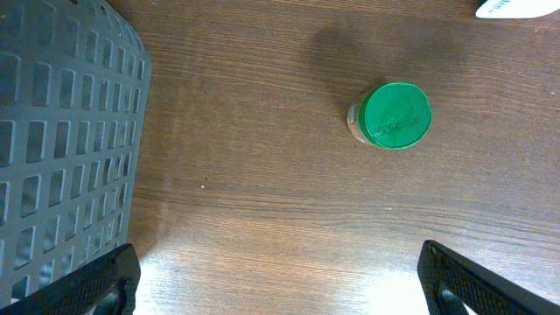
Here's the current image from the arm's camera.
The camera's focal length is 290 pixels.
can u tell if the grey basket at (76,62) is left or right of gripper Left
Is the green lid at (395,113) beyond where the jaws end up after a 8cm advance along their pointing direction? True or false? True
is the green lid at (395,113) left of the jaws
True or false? False
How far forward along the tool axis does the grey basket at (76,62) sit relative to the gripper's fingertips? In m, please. 0.148m
